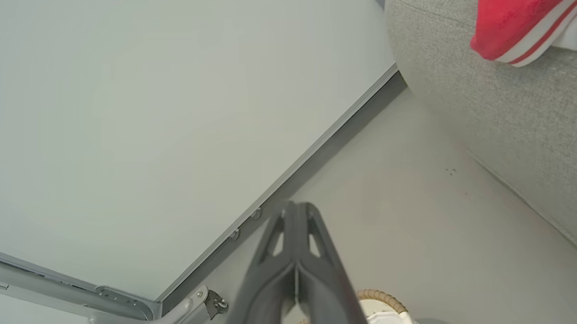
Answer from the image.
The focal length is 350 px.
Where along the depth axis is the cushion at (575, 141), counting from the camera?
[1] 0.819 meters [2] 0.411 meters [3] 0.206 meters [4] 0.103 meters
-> 3
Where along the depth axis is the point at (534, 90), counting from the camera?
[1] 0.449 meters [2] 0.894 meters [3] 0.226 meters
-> 3
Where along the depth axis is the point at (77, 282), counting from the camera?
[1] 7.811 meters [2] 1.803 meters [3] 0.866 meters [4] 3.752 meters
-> 3
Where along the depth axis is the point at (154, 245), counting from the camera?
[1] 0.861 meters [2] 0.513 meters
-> 1
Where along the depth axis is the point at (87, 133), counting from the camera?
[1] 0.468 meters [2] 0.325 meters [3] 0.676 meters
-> 3
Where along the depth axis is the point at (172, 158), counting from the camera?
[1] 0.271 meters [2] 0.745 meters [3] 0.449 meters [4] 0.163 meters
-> 2
